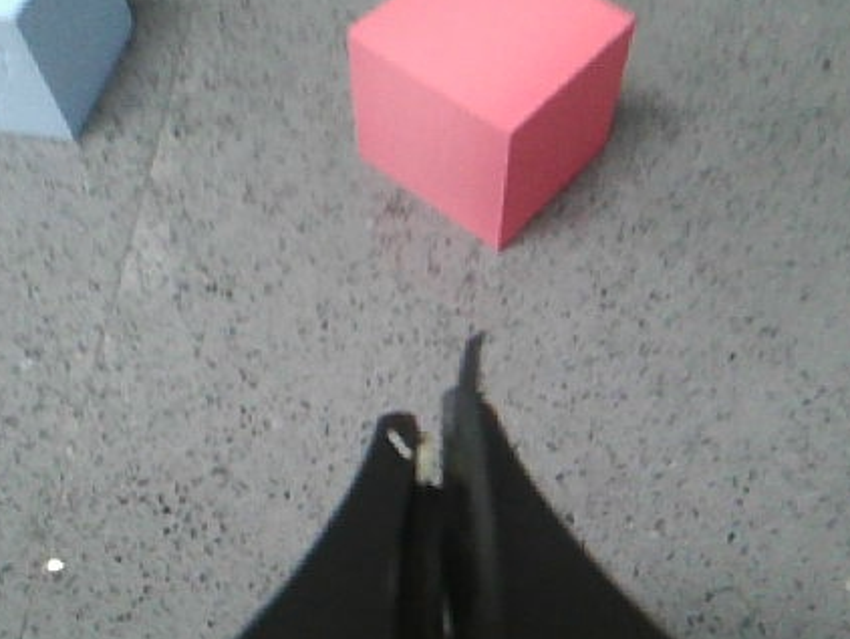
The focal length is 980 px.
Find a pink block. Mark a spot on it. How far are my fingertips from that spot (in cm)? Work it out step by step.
Where the fingertips would meet: at (440, 485), depth ≈ 11.7 cm
Pink block: at (488, 67), depth ≈ 27.5 cm
Forward = object depth - fingertip depth = 27.5 - 11.7 = 15.8 cm
Right of the fingertips ≈ 1.4 cm
Down from the fingertips ≈ -7.4 cm
Total distance = √(forward² + right² + down²) = √(15.8² + 1.4² + (-7.4)²) = 17.5 cm
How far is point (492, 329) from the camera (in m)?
0.294
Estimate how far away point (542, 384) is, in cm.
28.4
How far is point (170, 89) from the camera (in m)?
0.354
